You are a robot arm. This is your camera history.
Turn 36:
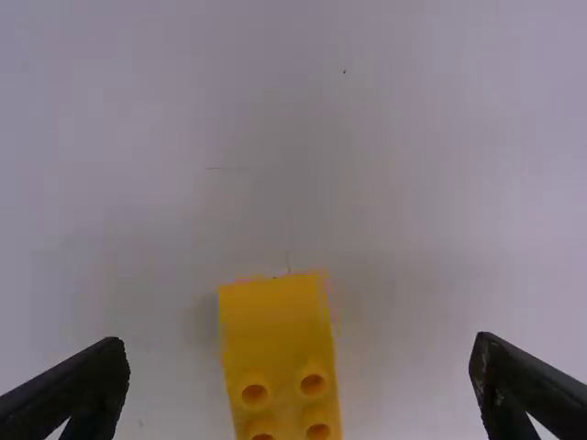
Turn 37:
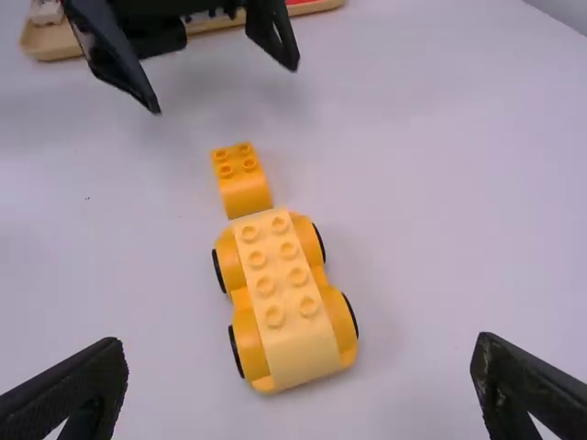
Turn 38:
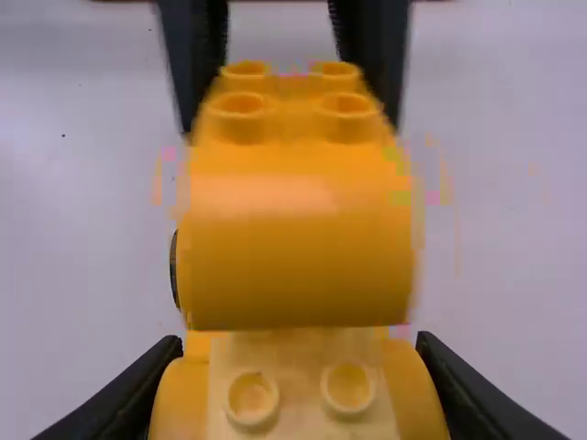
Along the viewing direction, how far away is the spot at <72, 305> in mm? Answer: 118
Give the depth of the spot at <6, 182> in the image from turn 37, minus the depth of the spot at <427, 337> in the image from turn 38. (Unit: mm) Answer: 191
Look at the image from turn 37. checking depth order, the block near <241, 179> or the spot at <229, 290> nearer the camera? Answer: spot at <229, 290>
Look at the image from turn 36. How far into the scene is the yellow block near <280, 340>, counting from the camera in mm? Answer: 93
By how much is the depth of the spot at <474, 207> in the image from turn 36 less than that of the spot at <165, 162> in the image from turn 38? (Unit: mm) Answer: 55
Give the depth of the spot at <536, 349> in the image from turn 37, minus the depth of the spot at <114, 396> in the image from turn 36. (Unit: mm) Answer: 100
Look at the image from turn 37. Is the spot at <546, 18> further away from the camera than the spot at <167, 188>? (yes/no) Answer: Yes
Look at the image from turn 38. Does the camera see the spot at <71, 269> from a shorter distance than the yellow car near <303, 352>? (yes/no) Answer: No
